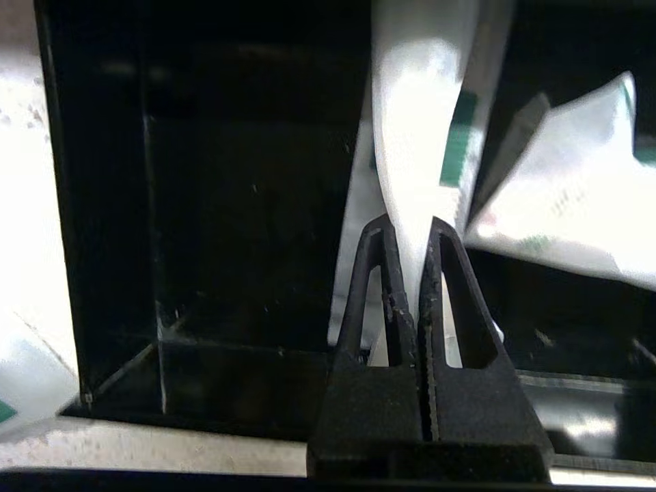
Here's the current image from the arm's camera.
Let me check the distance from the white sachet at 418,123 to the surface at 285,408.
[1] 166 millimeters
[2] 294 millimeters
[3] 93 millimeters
3
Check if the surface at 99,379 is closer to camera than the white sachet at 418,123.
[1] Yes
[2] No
2
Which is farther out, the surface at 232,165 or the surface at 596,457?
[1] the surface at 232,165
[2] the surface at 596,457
1
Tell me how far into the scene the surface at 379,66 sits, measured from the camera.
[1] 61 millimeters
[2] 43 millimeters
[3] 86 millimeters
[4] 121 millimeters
4
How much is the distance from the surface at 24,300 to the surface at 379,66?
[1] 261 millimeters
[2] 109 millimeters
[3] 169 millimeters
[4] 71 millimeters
3
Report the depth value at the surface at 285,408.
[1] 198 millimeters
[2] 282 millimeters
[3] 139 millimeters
3
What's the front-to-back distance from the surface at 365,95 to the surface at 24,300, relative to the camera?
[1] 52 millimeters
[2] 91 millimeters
1
